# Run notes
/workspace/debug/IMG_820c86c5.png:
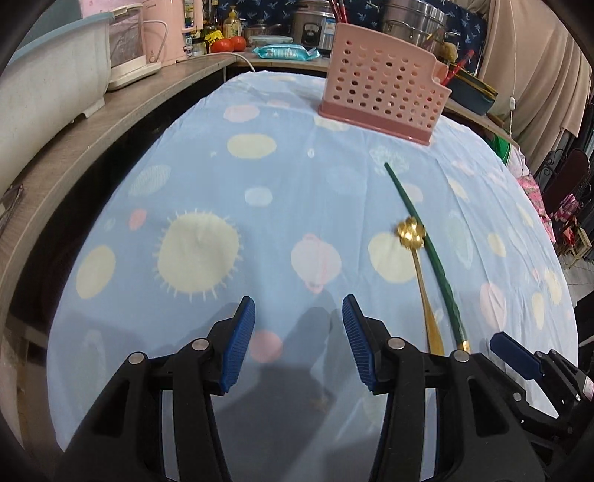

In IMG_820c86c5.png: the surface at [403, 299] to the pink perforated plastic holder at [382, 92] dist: 11 inches
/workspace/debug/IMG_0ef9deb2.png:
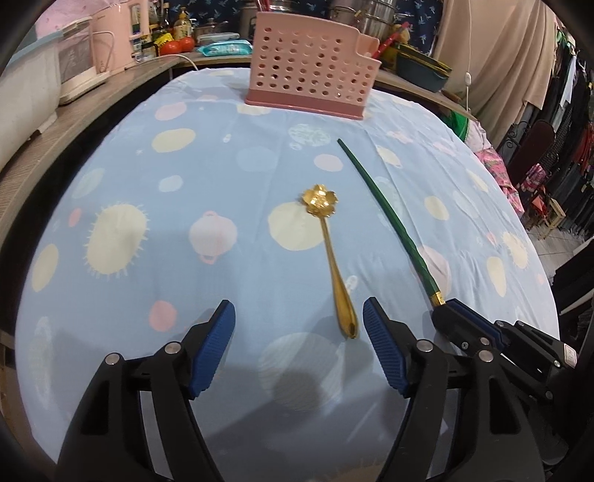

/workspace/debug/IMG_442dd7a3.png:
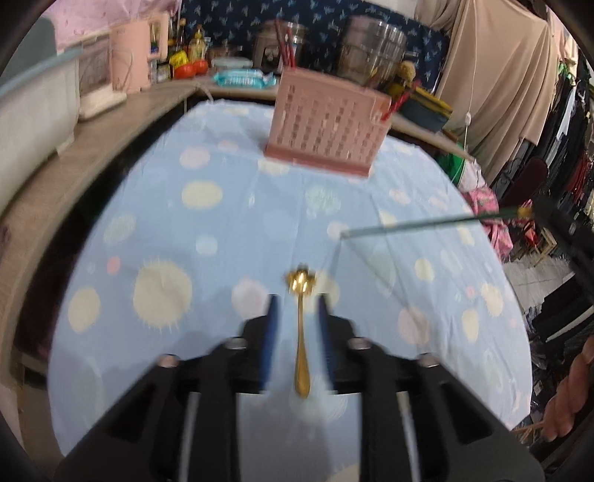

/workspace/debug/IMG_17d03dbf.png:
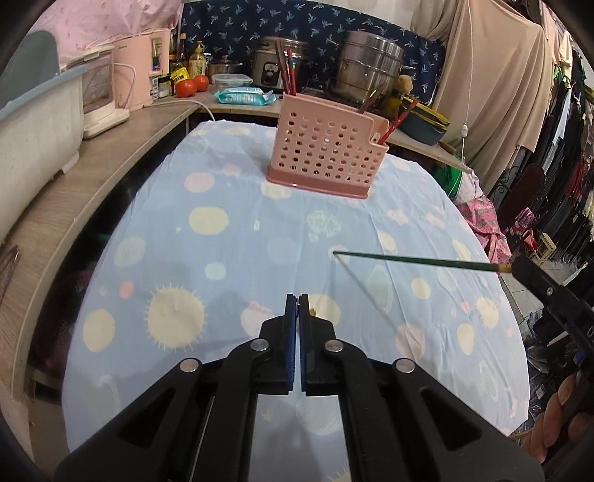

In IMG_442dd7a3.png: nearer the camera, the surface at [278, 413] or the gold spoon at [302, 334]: the surface at [278, 413]
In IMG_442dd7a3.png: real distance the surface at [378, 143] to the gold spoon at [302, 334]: 12 inches
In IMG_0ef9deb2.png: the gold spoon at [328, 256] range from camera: 6 inches
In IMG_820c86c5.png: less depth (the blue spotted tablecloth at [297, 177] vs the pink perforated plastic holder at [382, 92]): the blue spotted tablecloth
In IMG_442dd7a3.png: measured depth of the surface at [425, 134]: 27 inches
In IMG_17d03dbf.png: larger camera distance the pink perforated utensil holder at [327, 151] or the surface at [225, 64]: the surface at [225, 64]
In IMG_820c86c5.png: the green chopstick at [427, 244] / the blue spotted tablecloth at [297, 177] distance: 5 inches
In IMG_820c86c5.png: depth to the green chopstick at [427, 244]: 7 inches
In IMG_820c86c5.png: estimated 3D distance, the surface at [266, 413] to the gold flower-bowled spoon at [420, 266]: 6 inches
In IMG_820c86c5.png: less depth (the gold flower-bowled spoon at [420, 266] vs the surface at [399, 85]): the gold flower-bowled spoon at [420, 266]
